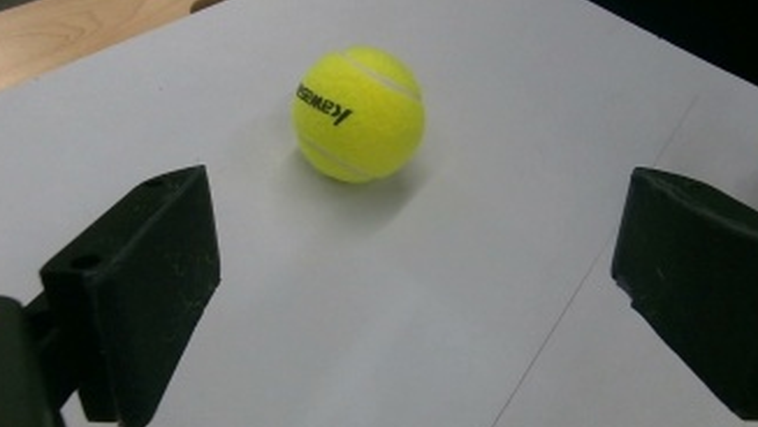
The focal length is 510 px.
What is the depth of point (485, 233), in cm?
26.9
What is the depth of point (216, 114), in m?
0.28
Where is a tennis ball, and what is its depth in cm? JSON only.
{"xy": [358, 114], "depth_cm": 22.6}
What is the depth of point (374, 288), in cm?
23.6
